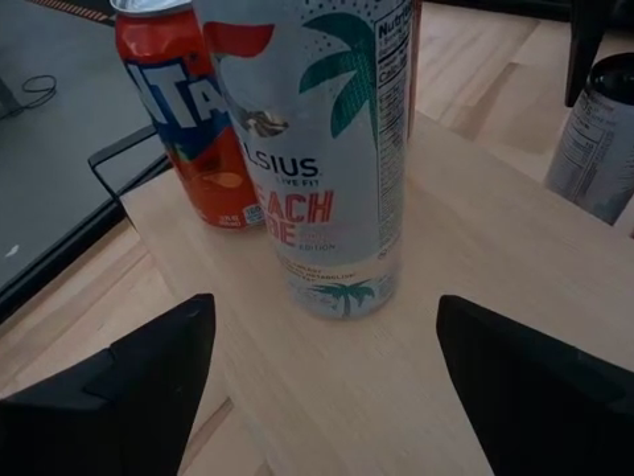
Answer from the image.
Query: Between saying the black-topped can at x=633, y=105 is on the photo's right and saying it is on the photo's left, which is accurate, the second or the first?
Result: The first
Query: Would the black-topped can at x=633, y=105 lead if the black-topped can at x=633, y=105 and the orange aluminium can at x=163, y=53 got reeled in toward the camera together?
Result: No
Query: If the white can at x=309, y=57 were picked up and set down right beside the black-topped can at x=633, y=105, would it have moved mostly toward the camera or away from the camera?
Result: Away from the camera
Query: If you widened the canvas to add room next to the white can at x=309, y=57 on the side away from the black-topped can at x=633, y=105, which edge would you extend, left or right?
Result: Left
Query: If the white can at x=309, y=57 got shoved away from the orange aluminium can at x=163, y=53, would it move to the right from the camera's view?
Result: Yes
